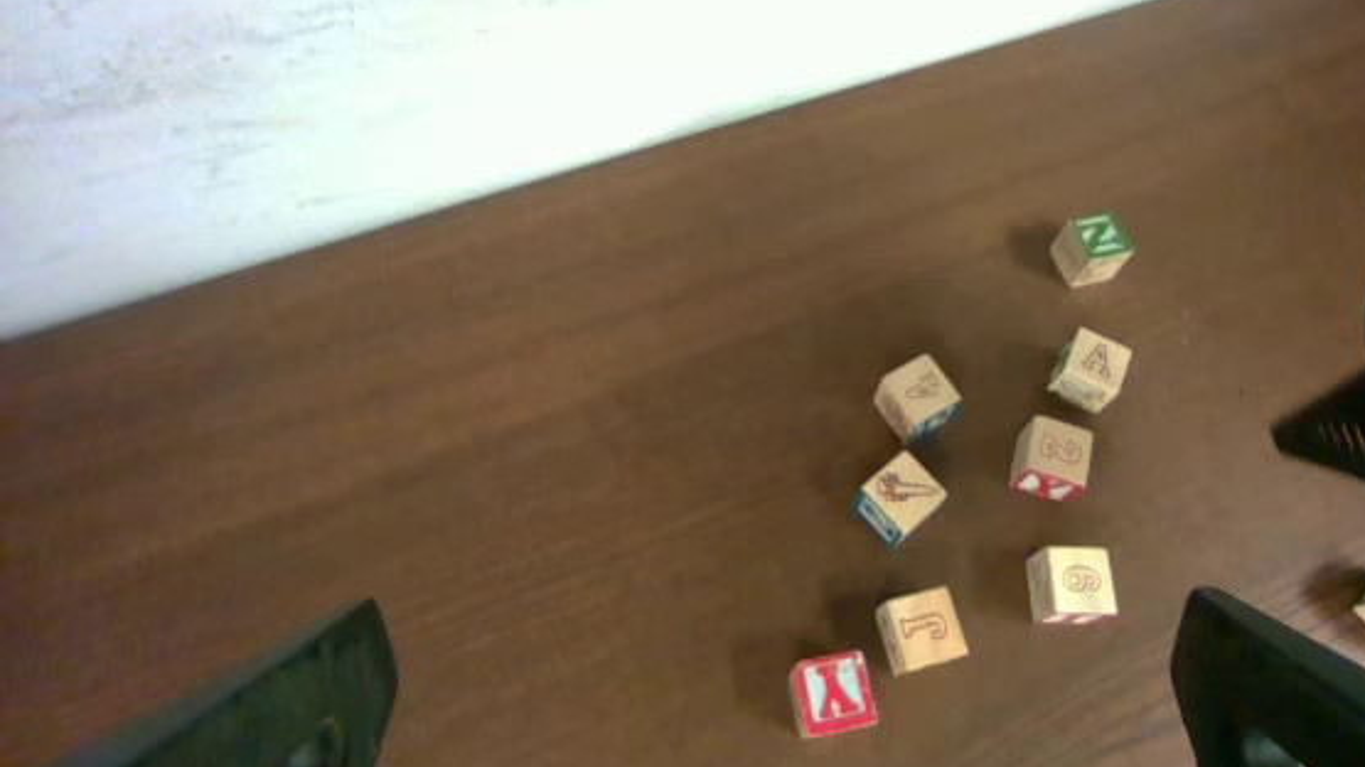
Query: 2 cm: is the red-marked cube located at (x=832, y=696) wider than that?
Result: yes
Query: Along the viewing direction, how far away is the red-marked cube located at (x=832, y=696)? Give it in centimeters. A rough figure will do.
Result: 34 cm, roughly.
